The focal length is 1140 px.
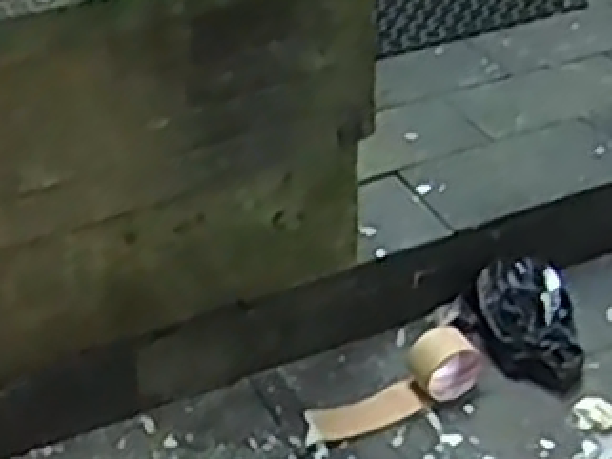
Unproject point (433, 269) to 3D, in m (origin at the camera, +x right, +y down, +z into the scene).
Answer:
(0.167, 0.053, 1.518)

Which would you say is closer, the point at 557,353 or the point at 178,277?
the point at 178,277

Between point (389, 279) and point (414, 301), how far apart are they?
7.1 centimetres

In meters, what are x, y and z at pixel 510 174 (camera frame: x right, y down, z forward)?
(0.278, -0.076, 1.584)

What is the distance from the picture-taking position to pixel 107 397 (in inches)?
54.15

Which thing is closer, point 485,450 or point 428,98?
point 485,450

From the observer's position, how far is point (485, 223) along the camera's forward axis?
1.499 m

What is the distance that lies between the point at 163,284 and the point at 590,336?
580mm

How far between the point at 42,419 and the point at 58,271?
238 mm

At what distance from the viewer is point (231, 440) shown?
1379 millimetres

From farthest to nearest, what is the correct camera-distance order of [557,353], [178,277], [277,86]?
[557,353]
[178,277]
[277,86]

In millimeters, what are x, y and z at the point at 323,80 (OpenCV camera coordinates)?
(17, -156, 1198)

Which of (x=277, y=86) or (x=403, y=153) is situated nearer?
(x=277, y=86)

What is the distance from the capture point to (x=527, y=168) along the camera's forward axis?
63.00 inches

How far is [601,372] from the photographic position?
1461mm

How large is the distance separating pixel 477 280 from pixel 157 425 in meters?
0.462

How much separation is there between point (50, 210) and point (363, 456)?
0.478 metres

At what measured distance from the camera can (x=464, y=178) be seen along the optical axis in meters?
1.572

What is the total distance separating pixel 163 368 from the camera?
138.8 cm

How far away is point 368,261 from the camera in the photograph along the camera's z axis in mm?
1458

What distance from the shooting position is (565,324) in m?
1.492

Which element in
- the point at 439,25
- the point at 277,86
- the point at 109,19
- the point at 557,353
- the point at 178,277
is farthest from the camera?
the point at 439,25

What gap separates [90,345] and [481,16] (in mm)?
928
